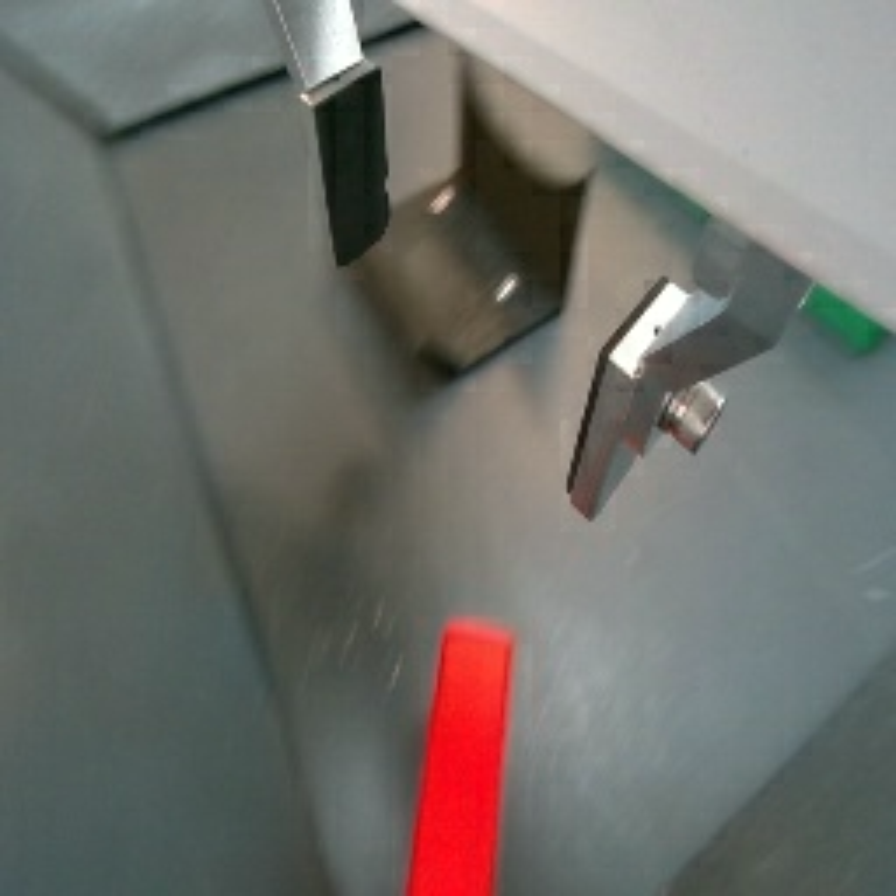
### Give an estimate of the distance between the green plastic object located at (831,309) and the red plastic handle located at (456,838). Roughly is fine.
33 cm

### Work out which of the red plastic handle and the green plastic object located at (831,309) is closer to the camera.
the red plastic handle

